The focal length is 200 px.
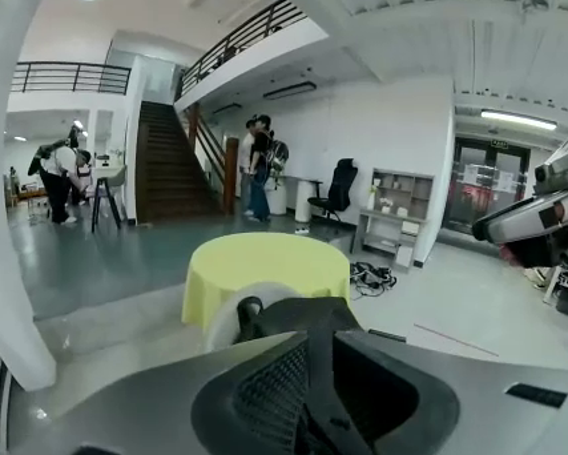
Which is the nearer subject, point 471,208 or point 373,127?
point 373,127

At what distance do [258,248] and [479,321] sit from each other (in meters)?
2.135

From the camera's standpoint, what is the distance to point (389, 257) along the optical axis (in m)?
2.704

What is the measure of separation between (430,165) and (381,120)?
1.027 meters

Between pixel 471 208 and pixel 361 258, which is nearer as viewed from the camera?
pixel 361 258

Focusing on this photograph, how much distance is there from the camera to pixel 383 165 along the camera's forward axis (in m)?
2.649

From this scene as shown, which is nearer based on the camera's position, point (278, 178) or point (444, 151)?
point (444, 151)

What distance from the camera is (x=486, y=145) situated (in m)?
3.052

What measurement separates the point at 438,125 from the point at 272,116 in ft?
11.025

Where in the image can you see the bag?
[302, 322]

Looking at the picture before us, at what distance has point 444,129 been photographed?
6.453 feet

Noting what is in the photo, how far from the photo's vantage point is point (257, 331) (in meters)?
0.288

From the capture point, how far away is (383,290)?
185.2 cm

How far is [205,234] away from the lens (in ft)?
7.978

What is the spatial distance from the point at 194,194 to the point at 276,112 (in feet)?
7.987

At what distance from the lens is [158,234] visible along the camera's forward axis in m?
2.273

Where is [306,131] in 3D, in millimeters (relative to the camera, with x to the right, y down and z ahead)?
(383, -1842, 3607)

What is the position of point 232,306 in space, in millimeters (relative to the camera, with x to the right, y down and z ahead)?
(-95, 139, 345)
